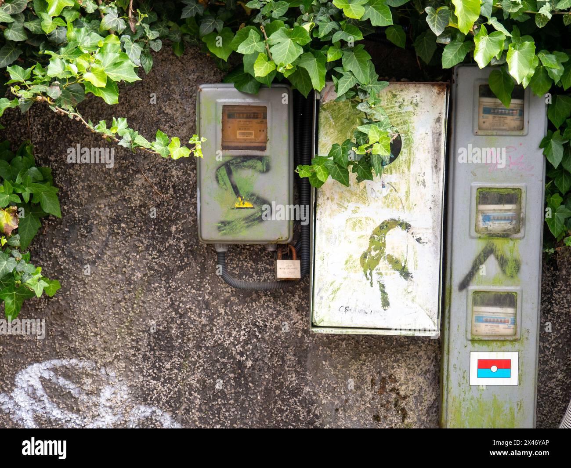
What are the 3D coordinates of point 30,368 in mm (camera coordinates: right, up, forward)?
(-1316, -697, 2596)

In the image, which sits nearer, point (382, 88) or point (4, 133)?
point (382, 88)

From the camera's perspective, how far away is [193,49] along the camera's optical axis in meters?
2.44

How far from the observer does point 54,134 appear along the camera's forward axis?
98.9 inches

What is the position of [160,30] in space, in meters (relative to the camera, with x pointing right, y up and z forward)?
(-0.56, 0.91, 2.25)

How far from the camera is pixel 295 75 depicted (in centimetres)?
215

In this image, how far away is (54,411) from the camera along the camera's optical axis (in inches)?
103

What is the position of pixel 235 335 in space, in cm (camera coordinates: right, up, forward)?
(-26, -52, 257)

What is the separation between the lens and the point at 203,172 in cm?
227

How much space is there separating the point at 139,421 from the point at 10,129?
162 centimetres

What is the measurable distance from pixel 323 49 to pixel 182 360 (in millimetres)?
1648

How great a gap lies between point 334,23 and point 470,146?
2.56ft

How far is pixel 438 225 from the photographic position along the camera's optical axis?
2.23 m

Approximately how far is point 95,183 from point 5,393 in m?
1.20

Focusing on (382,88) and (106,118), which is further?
(106,118)

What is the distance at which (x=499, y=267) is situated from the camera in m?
2.23

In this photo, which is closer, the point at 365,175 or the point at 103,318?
the point at 365,175

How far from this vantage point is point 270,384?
8.48 feet

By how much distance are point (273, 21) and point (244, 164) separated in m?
0.61

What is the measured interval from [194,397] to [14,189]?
1327 millimetres

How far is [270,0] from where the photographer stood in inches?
79.7
